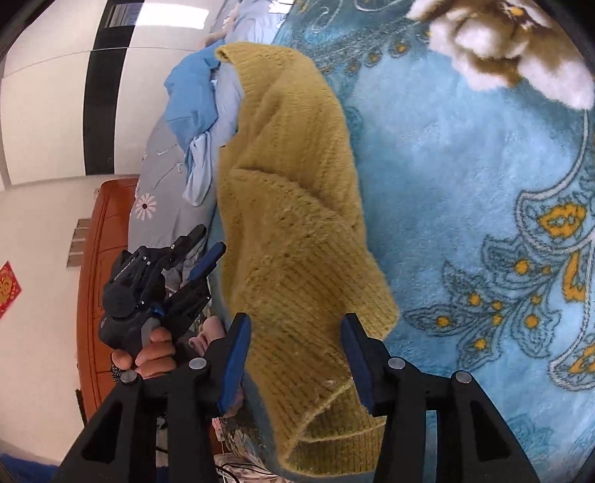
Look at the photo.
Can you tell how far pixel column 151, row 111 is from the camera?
The depth is 128.6 cm.

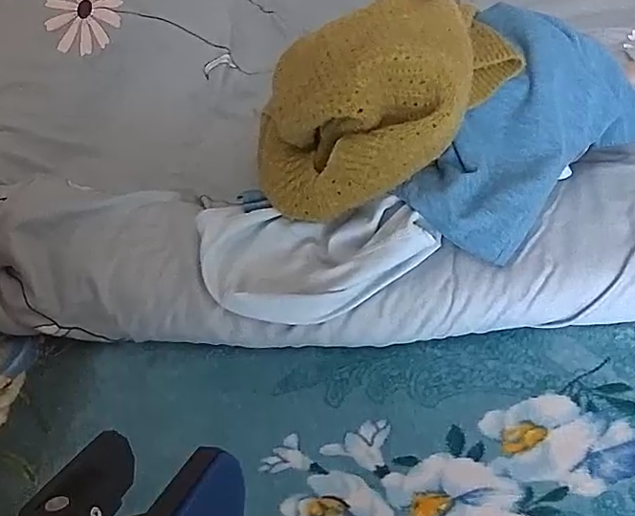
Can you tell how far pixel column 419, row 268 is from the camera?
The depth is 42.9 cm.

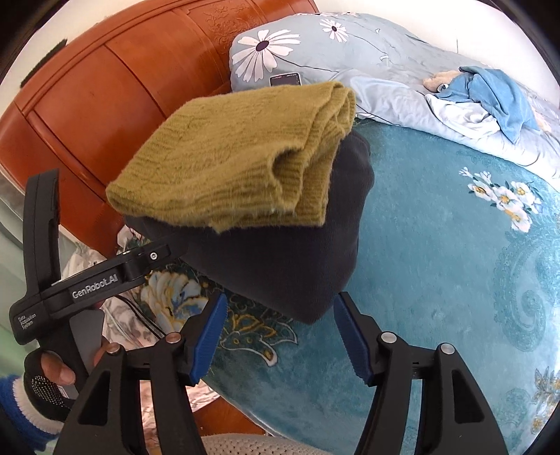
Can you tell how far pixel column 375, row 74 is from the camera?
The depth is 51.1 cm.

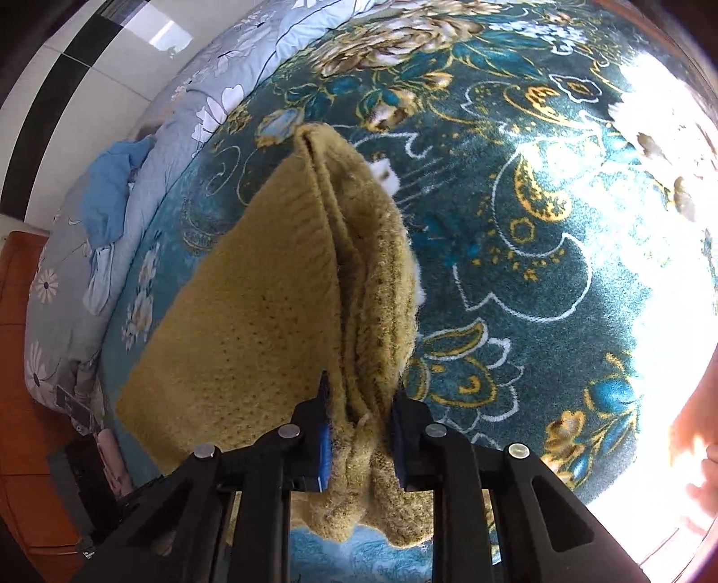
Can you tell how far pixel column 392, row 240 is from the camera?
The depth is 13.2 cm.

